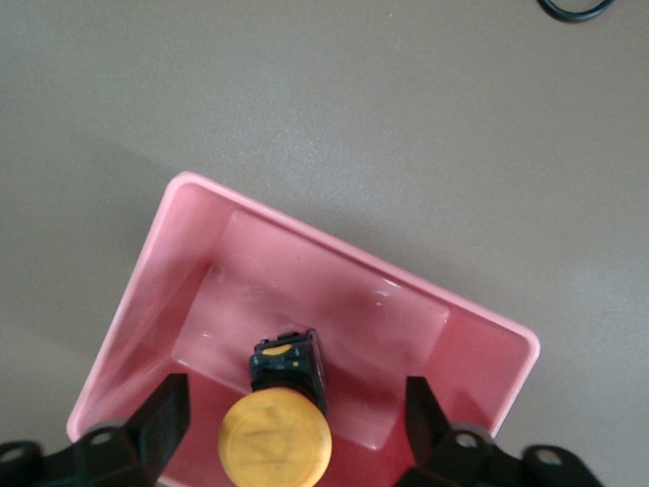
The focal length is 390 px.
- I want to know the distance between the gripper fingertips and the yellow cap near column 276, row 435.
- Approximately 3.5 cm.
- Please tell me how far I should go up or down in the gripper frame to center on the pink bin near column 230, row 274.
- Move 3.9 cm up.
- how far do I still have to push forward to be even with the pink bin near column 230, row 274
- Around 4.7 cm forward.
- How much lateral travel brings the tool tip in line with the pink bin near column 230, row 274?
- About 3.9 cm left.
